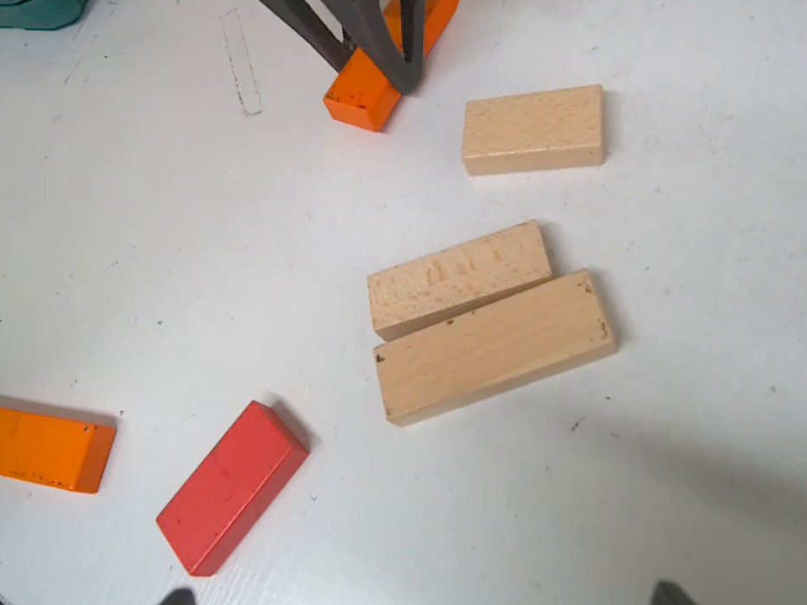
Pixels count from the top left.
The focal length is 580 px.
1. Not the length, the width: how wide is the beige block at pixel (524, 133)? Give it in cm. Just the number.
3.3
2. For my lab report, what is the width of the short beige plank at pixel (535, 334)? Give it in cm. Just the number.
3.1
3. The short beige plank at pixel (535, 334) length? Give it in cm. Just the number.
9.0
